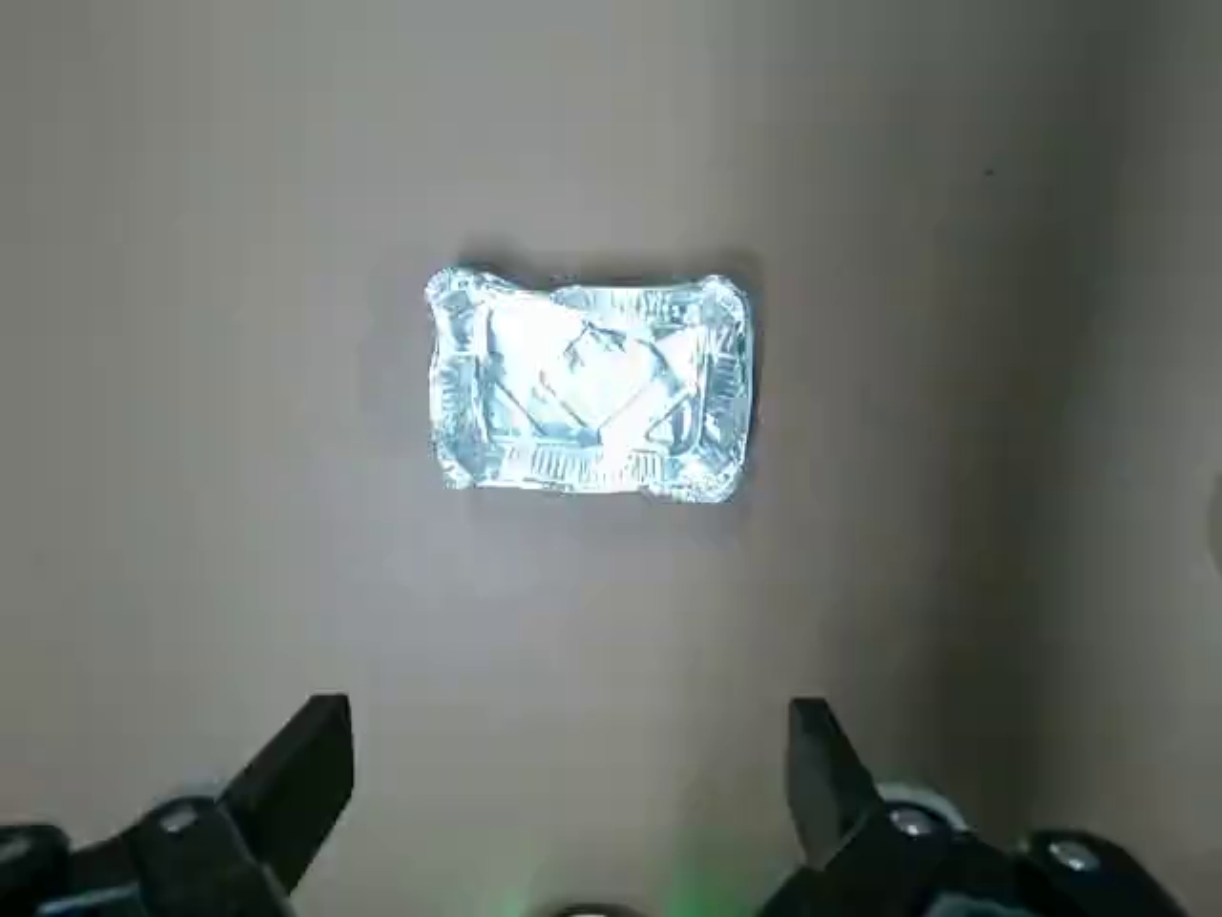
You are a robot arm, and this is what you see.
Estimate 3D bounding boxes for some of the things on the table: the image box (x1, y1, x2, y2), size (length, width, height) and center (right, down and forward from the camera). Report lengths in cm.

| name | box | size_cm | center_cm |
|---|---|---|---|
| aluminum foil tray | [426, 267, 752, 502] | [22.8, 15.3, 4.5] | [-1.5, -5.4, 54.6] |

